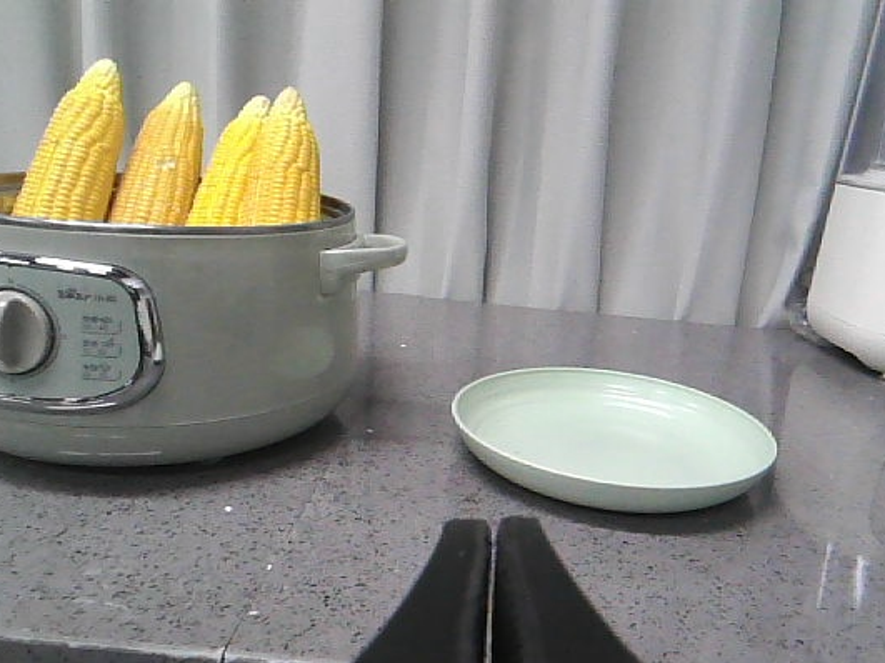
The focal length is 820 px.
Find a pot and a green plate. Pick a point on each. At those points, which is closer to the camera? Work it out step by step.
Pot: pixel (127, 345), depth ≈ 39.3 cm
Green plate: pixel (587, 437), depth ≈ 53.9 cm
Depths: 39.3 < 53.9
Closer to the camera: pot
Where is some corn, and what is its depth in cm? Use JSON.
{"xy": [69, 182], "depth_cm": 51.0}
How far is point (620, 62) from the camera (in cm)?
84.1
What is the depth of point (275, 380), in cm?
44.4
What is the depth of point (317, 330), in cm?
46.5
